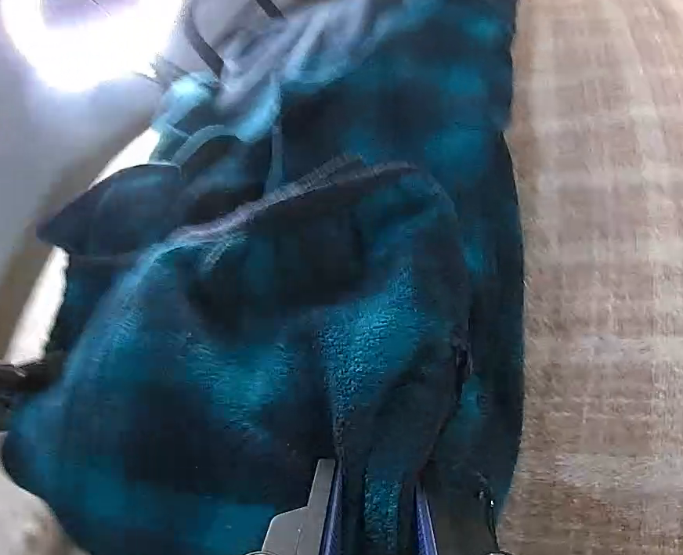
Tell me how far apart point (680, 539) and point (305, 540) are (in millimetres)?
119

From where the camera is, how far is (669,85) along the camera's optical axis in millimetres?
203

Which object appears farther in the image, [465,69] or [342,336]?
[465,69]

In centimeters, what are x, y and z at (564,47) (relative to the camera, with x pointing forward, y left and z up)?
(26.2, -13.8, 15.6)

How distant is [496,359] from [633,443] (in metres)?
0.059

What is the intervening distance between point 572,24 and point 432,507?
0.325m

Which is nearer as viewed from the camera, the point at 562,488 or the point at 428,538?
the point at 428,538

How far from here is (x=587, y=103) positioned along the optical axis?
0.224m

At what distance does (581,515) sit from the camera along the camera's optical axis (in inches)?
4.95

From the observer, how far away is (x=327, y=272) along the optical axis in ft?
0.516

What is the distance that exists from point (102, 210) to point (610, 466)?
0.297 meters

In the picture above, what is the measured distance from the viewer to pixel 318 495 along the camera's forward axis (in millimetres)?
92

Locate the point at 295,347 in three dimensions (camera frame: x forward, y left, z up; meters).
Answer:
(0.139, 0.014, -0.021)

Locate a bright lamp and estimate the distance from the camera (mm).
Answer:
(89, 16), 545 mm

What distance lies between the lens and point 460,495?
91 mm

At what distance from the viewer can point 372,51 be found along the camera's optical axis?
0.230 meters

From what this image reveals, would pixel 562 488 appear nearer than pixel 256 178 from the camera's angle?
Yes

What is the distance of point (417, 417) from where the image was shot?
10.5 cm
